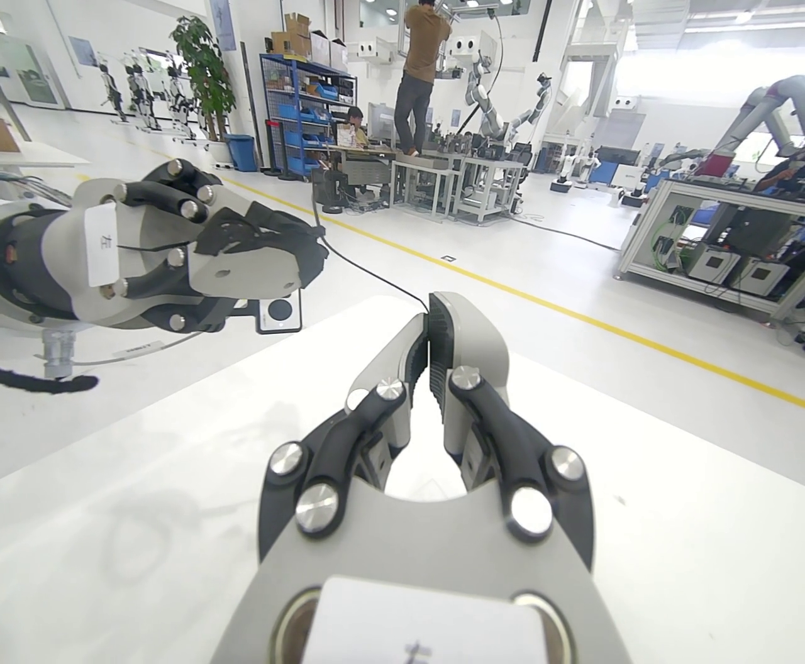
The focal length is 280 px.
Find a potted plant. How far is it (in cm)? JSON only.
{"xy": [194, 40], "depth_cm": 375.7}
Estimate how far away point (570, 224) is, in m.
4.46
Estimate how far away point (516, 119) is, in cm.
384.3
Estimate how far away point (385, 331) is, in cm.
55.2
